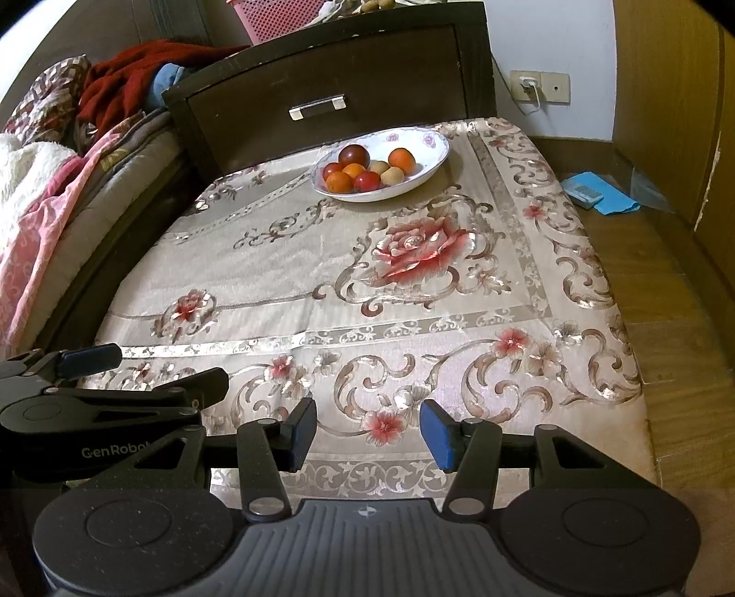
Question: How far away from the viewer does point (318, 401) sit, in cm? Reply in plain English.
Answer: Along the camera's viewing axis, point (318, 401) is 23.5 cm out.

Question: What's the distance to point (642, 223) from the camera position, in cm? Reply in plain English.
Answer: Point (642, 223) has a depth from the camera of 60.7 cm.

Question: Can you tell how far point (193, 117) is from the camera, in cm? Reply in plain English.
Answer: Looking through the camera, point (193, 117) is about 44.9 cm away.

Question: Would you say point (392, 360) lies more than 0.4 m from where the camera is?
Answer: No.

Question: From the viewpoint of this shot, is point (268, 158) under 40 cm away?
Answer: No.

